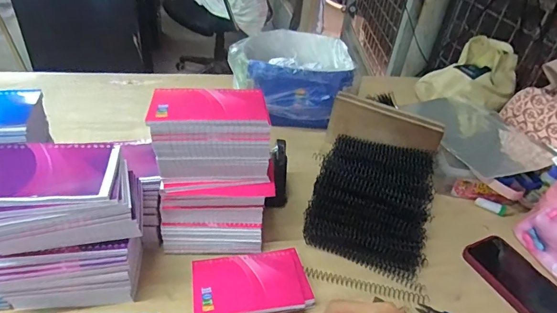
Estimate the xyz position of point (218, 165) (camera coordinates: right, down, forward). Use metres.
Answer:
(-0.074, 0.011, 0.456)

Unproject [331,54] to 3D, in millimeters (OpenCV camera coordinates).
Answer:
(125, -240, 877)

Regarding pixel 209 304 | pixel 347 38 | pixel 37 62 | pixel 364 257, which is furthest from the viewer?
pixel 37 62

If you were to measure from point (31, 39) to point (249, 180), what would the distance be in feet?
7.897

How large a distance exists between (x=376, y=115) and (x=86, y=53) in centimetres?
219.7

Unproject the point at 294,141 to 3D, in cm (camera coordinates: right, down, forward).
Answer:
(3.4, -3.1, 76.3)

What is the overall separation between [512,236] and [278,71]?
489mm

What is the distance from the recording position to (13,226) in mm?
337

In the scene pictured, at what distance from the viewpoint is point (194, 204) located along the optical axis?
48.3cm

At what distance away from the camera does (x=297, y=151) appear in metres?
0.760

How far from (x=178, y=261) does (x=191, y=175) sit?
13.1 cm

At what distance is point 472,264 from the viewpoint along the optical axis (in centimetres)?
55.8

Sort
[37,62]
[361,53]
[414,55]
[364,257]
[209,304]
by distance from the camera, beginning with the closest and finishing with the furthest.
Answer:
[209,304] < [364,257] < [414,55] < [361,53] < [37,62]

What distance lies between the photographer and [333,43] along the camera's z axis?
0.872 meters

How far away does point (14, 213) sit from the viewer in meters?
0.330

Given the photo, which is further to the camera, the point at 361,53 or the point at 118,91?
the point at 361,53

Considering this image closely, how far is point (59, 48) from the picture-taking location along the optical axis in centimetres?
228.6

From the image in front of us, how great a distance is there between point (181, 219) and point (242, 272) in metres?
0.105

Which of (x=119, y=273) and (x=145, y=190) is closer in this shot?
(x=119, y=273)

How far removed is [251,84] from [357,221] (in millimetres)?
346

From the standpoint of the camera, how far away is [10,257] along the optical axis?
37.3cm

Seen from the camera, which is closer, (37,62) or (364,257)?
(364,257)

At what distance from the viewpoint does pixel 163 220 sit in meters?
0.490
